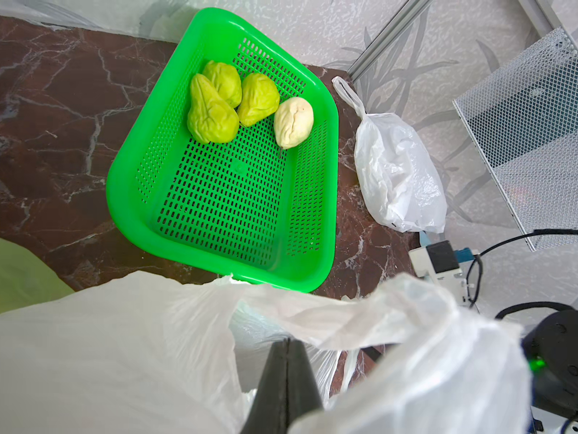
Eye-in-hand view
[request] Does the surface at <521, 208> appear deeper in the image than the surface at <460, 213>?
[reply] No.
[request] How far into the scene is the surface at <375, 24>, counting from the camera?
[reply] 65.7 centimeters.
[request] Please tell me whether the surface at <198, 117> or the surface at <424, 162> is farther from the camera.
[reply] The surface at <424, 162>.
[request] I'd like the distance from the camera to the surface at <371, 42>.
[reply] 71.7 centimeters.
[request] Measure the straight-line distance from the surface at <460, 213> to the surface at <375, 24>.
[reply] 54.1 centimeters.
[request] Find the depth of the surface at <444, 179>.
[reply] 69.0 centimeters.
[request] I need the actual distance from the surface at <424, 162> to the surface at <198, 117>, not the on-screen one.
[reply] 54.0 centimeters.
